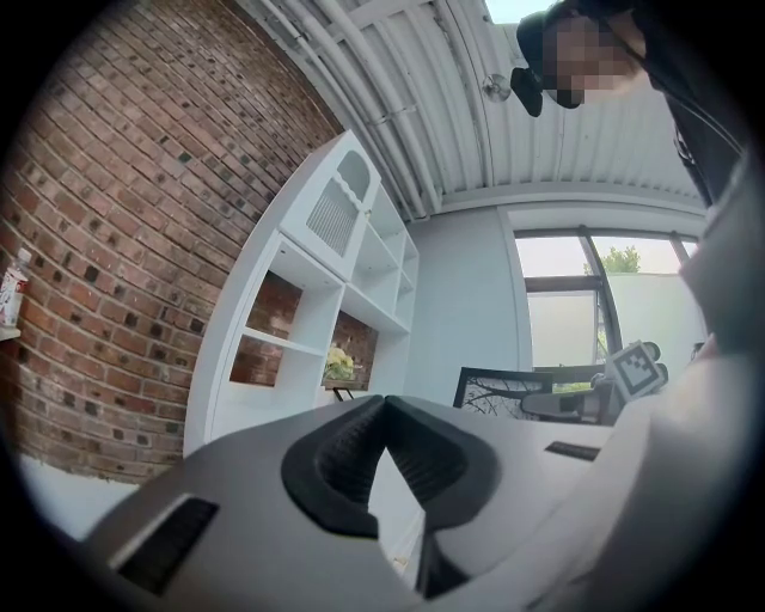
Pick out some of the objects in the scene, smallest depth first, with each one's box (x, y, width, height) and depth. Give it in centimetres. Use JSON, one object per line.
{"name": "black framed picture", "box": [453, 367, 100, 54], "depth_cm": 23.3}
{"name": "white shelf cabinet", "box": [184, 133, 234, 321], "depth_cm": 55.4}
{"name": "yellow flower bouquet", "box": [324, 347, 30, 33], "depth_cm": 71.9}
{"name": "small dark photo frame", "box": [332, 387, 22, 15], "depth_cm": 86.1}

